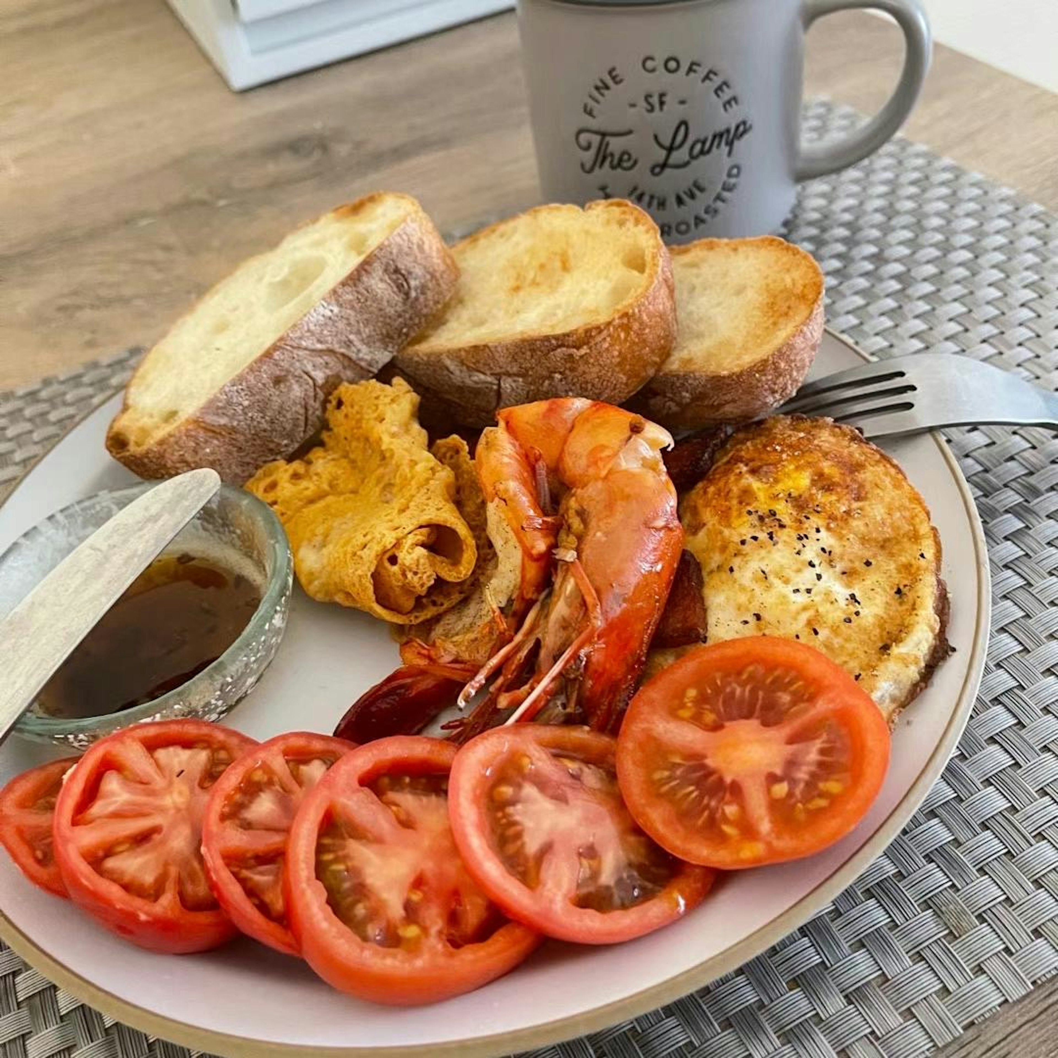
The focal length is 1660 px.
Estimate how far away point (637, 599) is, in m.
0.406
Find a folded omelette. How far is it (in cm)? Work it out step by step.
Location: (372, 510)
Edge pixels: (332, 394), (417, 622)
Size in the image = √((417 - 332)² + (622 - 394)²) = 243 px
Actual size ≈ 6.8 cm
Distance from the camera = focal length × actual size / size in the image = 1660 × 6.8 / 243 = 46.5 cm
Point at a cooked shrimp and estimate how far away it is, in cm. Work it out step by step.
Location: (585, 550)
Edge pixels: (563, 715), (591, 401)
Size in the image = √((591 - 563)² + (715 - 401)²) = 315 px
Actual size ≈ 7.9 cm
Distance from the camera = focal length × actual size / size in the image = 1660 × 7.9 / 315 = 41.6 cm
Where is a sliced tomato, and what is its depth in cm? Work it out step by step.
Location: (750, 752)
Edge pixels: (617, 769), (888, 735)
Size in the image = √((888 - 617)² + (769 - 735)²) = 273 px
Actual size ≈ 6.1 cm
Distance from the camera = focal length × actual size / size in the image = 1660 × 6.1 / 273 = 37.1 cm
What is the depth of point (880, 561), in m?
0.419
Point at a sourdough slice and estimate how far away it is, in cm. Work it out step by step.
Location: (285, 342)
Edge pixels: (123, 463), (431, 224)
Size in the image = √((431 - 123)² + (463 - 224)²) = 390 px
Actual size ≈ 11.9 cm
Distance from the camera = focal length × actual size / size in the image = 1660 × 11.9 / 390 = 50.7 cm
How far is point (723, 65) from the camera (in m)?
0.521
